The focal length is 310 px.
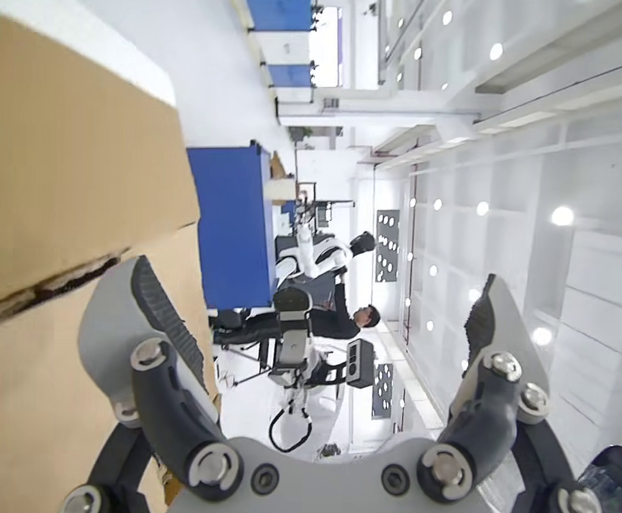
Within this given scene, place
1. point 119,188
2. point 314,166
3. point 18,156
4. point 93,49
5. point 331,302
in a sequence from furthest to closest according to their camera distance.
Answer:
point 314,166 → point 331,302 → point 93,49 → point 119,188 → point 18,156

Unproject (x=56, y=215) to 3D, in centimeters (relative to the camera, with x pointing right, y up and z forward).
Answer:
(-12.8, 2.1, 15.8)

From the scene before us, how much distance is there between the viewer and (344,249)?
8.534 feet

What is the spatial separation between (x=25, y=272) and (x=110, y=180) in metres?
0.09

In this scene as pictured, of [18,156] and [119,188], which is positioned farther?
[119,188]

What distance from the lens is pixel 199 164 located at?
3.680 ft

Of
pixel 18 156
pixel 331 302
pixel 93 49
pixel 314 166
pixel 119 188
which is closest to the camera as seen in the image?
pixel 18 156

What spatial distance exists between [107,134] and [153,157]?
0.06 meters

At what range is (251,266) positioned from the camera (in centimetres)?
123.3

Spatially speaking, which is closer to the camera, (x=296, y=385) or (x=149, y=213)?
(x=149, y=213)

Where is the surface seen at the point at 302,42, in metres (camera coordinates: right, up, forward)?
(-0.129, 3.239, 4.681)

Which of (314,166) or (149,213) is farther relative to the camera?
(314,166)

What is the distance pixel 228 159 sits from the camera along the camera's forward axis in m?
1.12

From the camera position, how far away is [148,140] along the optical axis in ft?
0.84

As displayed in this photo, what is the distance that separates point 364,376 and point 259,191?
0.86m

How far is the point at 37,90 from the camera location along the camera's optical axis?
14.6 centimetres

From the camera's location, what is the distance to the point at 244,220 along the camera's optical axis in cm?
117.5

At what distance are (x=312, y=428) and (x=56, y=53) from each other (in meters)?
0.54

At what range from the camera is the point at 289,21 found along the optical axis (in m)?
4.17

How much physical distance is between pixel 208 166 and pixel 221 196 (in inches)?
4.42

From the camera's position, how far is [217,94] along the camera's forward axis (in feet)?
10.49

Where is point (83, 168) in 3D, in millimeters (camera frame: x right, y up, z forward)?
(-129, 50, 180)

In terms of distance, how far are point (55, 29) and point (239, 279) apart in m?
0.95
